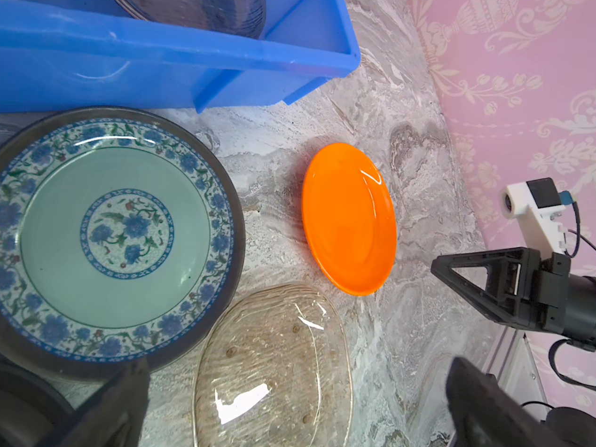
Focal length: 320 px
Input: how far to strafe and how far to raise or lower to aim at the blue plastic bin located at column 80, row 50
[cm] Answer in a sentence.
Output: For the TCP to aim directly at the blue plastic bin, the required in-plane correction is 8 cm left and 8 cm up.
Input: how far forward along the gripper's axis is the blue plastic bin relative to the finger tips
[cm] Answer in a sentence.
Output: The remaining forward travel before the fingers are even with the blue plastic bin is 7 cm.
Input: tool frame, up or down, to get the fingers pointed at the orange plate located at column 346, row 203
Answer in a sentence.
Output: For pointing at the orange plate located at column 346, row 203, the required vertical shift in the gripper's own frame is down.
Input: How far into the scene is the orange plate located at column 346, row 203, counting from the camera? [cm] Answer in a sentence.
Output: The z-distance from the camera to the orange plate located at column 346, row 203 is 35 cm.
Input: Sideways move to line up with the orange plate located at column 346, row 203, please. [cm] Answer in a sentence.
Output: Compared with the fingertips, the orange plate located at column 346, row 203 sits off to the side by 5 cm right.
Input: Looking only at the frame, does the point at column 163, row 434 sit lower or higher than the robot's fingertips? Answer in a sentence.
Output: In the frame, the point at column 163, row 434 appears lower than the robot's fingertips.
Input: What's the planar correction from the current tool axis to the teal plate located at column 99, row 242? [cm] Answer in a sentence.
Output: Aligning the claw with the teal plate located at column 99, row 242 in the gripper frame takes 12 cm left and 2 cm down.
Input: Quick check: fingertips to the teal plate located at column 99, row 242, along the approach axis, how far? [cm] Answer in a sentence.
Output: Along the tool axis, the teal plate located at column 99, row 242 sits beyond the tool tip by 9 cm.
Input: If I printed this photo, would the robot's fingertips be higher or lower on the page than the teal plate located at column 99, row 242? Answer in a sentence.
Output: The robot's fingertips are lower in the photo.
